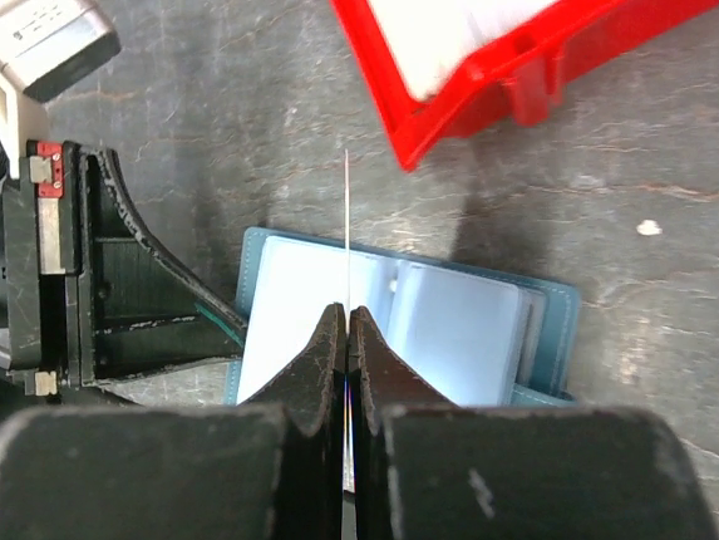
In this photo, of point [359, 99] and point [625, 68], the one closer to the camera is point [625, 68].
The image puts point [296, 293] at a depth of 23.4cm.
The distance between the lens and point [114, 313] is 21.6cm.
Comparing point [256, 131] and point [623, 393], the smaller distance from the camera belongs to point [623, 393].
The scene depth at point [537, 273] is 21.2cm.
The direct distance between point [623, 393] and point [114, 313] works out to 21.8cm.
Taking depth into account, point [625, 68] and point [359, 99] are 11.7cm apart.
